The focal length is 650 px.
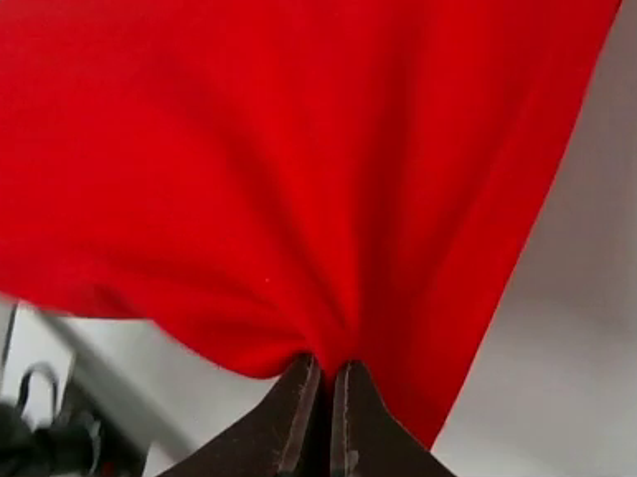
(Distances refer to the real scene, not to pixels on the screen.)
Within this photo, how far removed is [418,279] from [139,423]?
0.585 metres

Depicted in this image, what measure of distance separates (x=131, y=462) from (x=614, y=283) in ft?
1.790

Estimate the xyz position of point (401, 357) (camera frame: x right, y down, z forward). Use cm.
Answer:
(2.0, 2.8, 15.0)

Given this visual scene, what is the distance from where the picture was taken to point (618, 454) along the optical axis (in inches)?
12.38

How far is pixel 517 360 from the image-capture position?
36.1 centimetres

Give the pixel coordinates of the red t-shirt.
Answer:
(276, 142)

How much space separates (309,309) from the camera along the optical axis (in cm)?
14.7

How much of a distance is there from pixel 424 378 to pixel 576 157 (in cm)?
24.1

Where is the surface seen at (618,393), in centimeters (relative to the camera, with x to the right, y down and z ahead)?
(15.5, 8.0, 31.8)

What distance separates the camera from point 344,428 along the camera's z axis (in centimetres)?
9.7

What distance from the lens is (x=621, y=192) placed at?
0.328 meters

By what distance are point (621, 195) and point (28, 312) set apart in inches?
31.10

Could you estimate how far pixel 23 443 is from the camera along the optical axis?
643 mm

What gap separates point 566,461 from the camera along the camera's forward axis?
1.095 ft

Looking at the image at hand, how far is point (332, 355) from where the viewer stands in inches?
5.49
